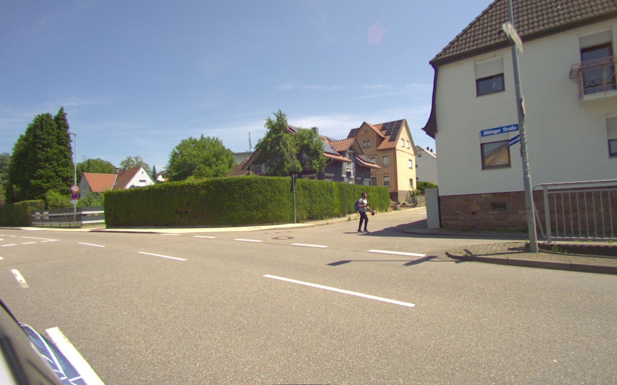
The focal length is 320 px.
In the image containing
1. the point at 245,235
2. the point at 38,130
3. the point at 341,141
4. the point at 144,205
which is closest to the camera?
the point at 245,235

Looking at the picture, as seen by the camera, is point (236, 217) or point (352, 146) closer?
point (236, 217)

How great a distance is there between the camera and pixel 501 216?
12111 mm

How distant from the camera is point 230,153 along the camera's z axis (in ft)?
239

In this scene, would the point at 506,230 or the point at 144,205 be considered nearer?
the point at 506,230

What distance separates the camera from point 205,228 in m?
18.4

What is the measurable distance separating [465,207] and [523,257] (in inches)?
263

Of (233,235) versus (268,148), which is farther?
(268,148)

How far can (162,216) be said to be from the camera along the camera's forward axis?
19682 millimetres

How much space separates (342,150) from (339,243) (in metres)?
22.9

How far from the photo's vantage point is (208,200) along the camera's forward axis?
18738 millimetres

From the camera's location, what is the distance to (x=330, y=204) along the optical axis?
82.3ft

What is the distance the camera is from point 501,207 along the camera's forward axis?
1232cm

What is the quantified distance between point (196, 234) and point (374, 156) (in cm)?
3958

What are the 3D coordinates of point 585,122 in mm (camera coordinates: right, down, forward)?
(9422, -2242, 10725)

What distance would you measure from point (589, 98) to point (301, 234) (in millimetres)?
10943

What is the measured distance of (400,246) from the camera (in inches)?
362

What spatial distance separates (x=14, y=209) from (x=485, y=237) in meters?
48.8

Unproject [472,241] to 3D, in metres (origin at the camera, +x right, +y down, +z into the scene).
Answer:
(5.18, 1.50, 9.87)

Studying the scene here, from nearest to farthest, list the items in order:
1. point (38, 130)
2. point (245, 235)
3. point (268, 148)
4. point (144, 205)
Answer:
point (245, 235) < point (144, 205) < point (268, 148) < point (38, 130)

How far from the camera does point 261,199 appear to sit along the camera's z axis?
19348 millimetres

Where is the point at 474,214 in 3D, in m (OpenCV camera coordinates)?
(6.77, 0.88, 12.68)

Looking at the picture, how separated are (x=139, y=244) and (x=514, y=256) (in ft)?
39.1
